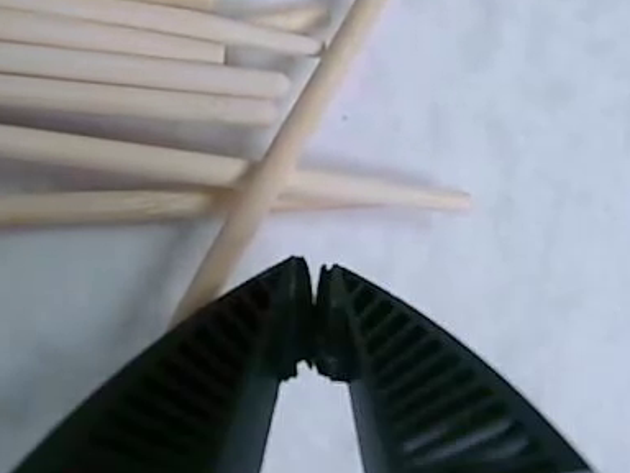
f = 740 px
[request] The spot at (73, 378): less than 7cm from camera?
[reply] no
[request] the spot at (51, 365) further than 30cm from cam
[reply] no
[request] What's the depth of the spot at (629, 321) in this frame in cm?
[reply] 17.1cm
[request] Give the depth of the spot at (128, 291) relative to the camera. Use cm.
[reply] 14.4cm
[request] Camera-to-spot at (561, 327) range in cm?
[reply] 16.7cm
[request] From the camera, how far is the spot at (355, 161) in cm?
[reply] 15.6cm
